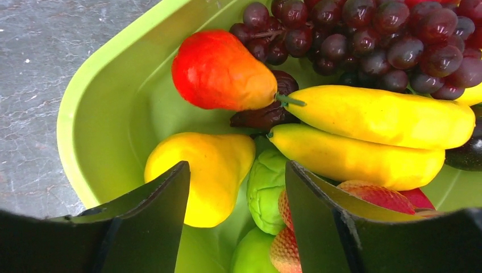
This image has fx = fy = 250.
Need depth of the red fruit located at (283, 250) from the camera.
0.158 m.
What direction, left or right, puts the gripper in line with the red fruit located at (283, 250)?
Right.
